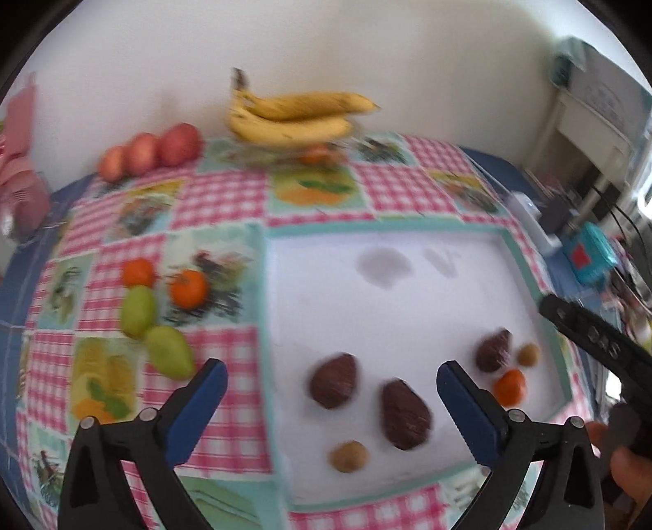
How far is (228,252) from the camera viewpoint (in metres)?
0.250

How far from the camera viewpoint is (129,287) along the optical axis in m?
0.195

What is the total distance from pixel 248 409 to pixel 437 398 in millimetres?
154

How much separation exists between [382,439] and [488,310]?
171mm

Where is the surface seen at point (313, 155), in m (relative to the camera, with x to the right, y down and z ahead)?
(-0.017, -0.152, 0.328)

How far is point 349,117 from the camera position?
0.332 m

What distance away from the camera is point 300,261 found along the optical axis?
9.60 inches

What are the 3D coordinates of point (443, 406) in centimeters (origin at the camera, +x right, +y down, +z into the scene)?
(9.9, 11.6, 17.0)

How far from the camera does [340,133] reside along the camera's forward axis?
0.318 m

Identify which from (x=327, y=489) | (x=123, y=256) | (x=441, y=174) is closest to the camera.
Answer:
(x=327, y=489)

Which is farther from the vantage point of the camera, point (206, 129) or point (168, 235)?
point (206, 129)

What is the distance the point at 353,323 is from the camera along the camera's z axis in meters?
0.211

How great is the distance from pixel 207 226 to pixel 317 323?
0.170 meters

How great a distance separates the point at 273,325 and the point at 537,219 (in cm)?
41.5

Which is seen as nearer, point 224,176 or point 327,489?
point 327,489

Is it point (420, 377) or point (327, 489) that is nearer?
point (327, 489)

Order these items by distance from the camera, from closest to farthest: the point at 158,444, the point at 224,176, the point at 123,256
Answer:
the point at 158,444, the point at 123,256, the point at 224,176

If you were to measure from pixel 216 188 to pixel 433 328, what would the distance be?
0.310m

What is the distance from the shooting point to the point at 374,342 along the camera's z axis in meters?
0.202

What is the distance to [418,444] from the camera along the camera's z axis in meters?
0.132

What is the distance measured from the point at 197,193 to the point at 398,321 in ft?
0.964

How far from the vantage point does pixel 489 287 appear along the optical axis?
0.242 metres

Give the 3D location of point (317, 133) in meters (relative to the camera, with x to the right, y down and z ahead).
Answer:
(-0.011, -0.174, 0.301)
